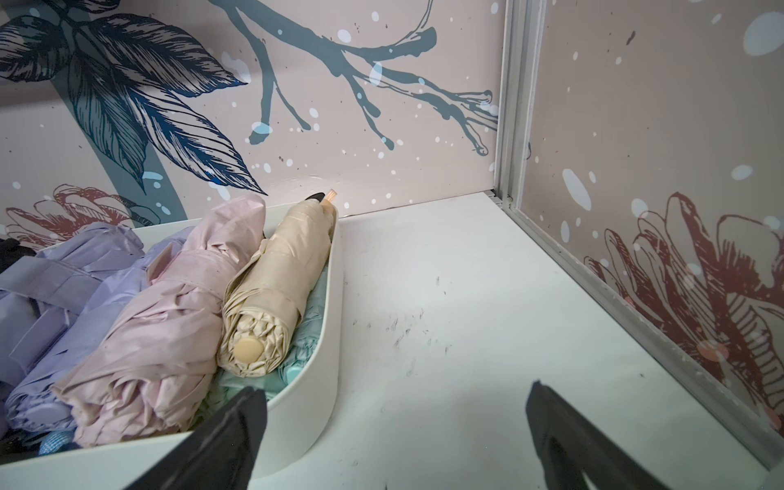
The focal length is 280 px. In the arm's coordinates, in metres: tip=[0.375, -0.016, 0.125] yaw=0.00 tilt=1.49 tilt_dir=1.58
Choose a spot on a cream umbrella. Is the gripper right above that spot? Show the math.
Cream umbrella: pixel (276, 288)
Where the gripper would land: below the picture
Offset right in the picture ~ -0.078 m
Offset up in the picture ~ 0.081 m
Picture right, in the arm's axes = (cos(yaw), sin(yaw)) = (cos(0.00), sin(0.00)) = (1.000, 0.000)
Picture up, in the arm's axes = (-sin(yaw), cos(yaw)) = (0.000, 1.000)
Move = offset right * picture right + offset up * picture up = -0.078 * (1.000, 0.000) + 0.081 * (0.000, 1.000) = (-0.078, 0.081) m
Goal = tip + move = (0.375, -0.016) + (-0.078, 0.081) = (0.297, 0.065) m
Distance to move = sqrt((-0.078)**2 + 0.081**2) = 0.112 m
Lined up (within 0.02 m)? 0.112 >= 0.02, so no
